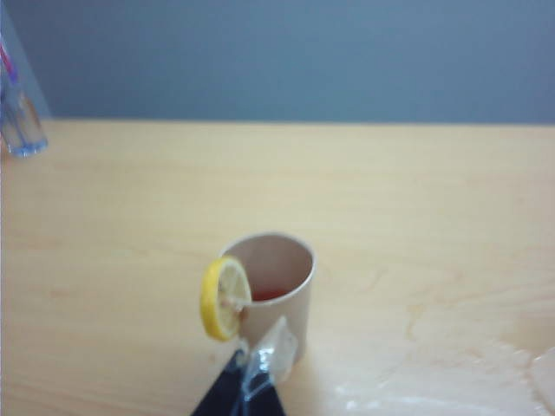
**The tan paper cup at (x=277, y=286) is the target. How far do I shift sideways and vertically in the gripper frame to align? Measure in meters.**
Right 0.001 m; down 0.140 m.

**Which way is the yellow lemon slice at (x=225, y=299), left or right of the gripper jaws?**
Left.

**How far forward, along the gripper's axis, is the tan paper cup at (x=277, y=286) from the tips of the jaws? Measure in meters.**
0.196 m.

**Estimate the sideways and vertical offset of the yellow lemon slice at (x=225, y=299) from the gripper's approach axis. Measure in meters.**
Left 0.029 m; down 0.092 m.

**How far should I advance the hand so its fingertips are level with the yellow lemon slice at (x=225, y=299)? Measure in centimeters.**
12.6 cm.

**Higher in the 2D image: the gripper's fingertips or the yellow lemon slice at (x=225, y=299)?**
The yellow lemon slice at (x=225, y=299).

